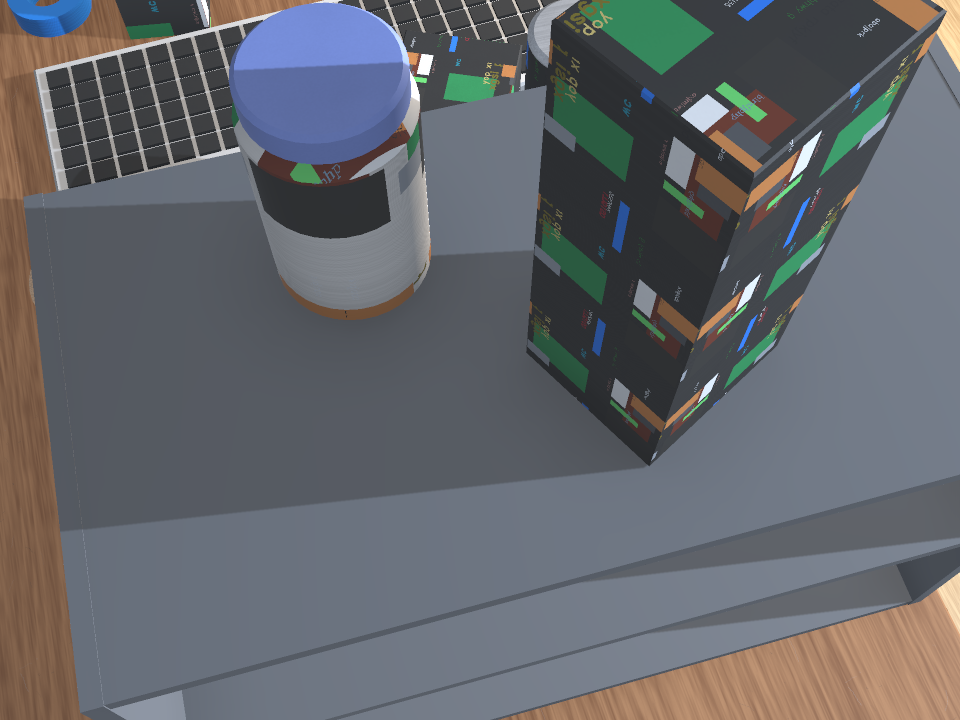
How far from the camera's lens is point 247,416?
0.446 metres

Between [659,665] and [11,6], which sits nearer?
[659,665]

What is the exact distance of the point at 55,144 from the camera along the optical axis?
2.722 feet

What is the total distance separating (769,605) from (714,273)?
1.398ft

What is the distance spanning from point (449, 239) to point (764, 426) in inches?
5.96

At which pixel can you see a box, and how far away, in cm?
(699,187), 28.7 cm

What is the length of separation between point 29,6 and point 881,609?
2.481 ft

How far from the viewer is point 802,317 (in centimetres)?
46.5

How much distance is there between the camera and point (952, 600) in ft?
4.479

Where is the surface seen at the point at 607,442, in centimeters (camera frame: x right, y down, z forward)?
(5.0, 3.2, 44.1)

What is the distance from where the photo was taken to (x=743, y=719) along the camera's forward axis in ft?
2.169

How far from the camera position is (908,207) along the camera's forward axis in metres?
0.489

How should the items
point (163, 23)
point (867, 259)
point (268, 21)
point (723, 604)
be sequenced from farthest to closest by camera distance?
point (163, 23) → point (723, 604) → point (867, 259) → point (268, 21)

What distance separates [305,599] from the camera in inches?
16.28

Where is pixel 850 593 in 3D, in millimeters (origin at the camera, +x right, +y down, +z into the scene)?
(224, 141, 686)

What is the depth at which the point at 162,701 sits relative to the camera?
1.595 feet

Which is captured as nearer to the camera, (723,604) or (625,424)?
(625,424)

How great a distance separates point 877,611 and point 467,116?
398 mm
